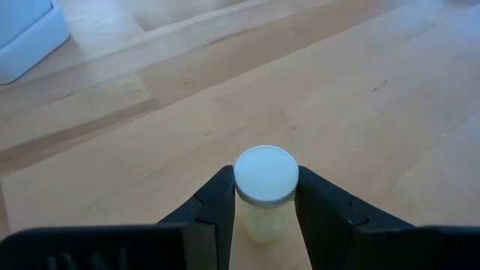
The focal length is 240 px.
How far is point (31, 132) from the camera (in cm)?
16.8
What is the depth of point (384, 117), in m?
0.203
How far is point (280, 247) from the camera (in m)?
0.143
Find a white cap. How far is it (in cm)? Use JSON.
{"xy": [265, 167], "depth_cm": 9.9}
